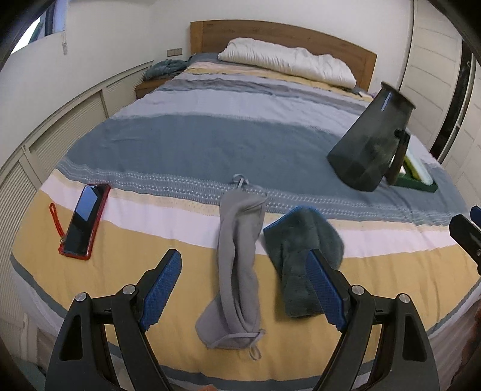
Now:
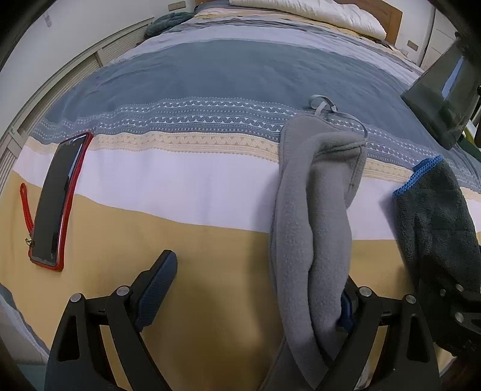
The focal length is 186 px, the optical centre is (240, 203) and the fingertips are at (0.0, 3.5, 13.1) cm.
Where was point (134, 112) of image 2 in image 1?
[136, 178]
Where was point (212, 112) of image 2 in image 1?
[177, 186]
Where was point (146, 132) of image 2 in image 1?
[144, 193]
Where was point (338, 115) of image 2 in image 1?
[250, 186]
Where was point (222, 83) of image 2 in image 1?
[186, 162]
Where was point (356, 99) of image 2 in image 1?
[271, 170]
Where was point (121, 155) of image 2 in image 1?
[131, 204]
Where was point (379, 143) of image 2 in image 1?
[274, 201]
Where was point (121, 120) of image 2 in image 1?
[129, 182]
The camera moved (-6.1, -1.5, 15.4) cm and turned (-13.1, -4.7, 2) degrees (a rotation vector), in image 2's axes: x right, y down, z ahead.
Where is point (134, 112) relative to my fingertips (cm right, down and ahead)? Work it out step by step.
Same point in image 1: (136, 178)
Lens distortion: too large to triangulate
Depth by eye ≈ 16.4 cm
Right of the camera ≈ -11.8 cm
Down from the camera ≈ -10.2 cm
From the fingertips = (right, down, depth) - fingertips = (-11.8, -10.2, 16.4) - (0.0, 3.5, 13.1) = (-11.8, -13.7, 3.3) cm
Between the fingers? no
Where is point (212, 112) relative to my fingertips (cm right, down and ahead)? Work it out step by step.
Same point in image 1: (177, 186)
Lens distortion: too large to triangulate
Depth by eye ≈ 15.3 cm
Right of the camera ≈ -2.5 cm
Down from the camera ≈ -8.2 cm
From the fingertips = (right, down, depth) - fingertips = (-2.5, -8.2, 15.3) - (0.0, 3.5, 13.1) = (-2.5, -11.7, 2.2) cm
Between the fingers? no
